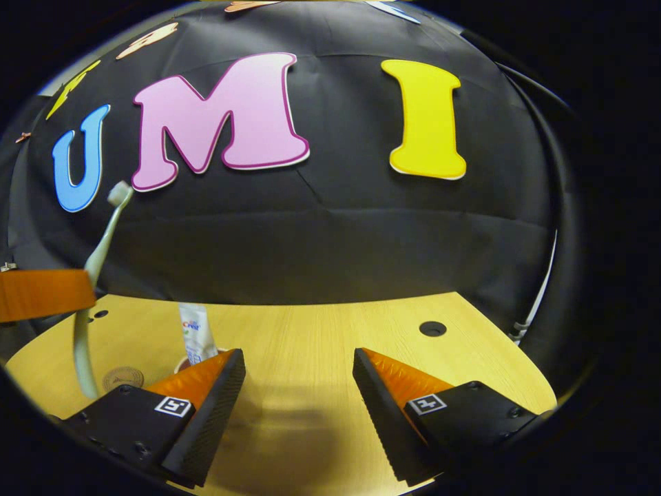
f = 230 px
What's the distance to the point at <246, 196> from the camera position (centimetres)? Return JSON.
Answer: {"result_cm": 36.1}
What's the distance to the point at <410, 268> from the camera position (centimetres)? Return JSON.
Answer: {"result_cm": 45.7}
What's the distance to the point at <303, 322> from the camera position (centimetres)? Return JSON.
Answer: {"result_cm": 40.2}
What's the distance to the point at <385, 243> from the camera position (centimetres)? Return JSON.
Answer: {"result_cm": 42.9}
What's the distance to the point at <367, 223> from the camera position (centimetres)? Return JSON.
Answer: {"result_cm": 40.9}
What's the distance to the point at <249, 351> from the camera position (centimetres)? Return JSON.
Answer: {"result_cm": 31.2}
